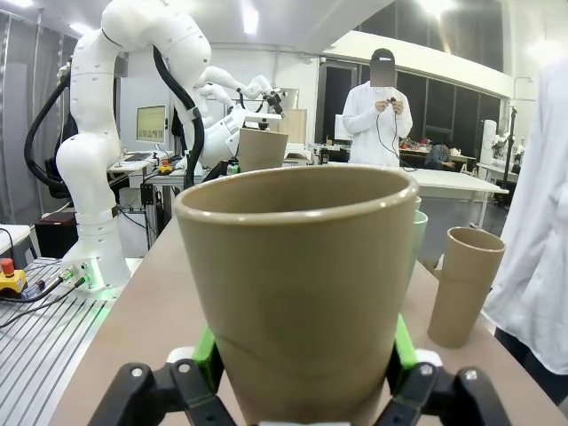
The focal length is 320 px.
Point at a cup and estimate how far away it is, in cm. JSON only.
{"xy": [297, 284], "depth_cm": 7.0}
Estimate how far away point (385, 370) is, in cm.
9.9
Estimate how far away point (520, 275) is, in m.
0.53
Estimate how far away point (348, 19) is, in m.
3.99
